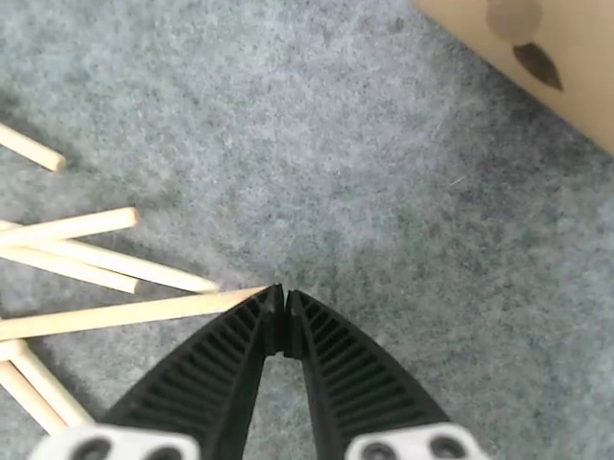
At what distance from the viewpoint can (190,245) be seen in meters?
0.138

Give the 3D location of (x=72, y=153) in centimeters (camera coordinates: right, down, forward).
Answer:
(-7.9, -2.5, 14.2)

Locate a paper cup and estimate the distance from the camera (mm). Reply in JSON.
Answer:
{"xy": [537, 49], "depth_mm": 99}

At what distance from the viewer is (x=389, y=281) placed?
0.135 m

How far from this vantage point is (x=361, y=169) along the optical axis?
0.138 metres

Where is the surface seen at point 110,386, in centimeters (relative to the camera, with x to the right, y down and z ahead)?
(-6.4, 4.9, 13.6)

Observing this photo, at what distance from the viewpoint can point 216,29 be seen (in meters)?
0.145

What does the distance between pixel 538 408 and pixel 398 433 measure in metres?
0.078

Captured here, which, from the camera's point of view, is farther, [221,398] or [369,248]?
[369,248]

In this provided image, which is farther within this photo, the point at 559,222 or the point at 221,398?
the point at 559,222

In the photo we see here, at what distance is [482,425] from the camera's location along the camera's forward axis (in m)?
0.131

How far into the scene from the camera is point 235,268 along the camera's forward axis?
5.37 inches

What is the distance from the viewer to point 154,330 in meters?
0.136

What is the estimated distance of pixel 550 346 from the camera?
0.432 ft

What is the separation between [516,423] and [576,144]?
0.088 metres

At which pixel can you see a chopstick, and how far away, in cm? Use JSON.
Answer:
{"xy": [126, 310], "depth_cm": 13.2}

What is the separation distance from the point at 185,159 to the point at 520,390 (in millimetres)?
127

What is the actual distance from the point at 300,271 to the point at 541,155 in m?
0.084
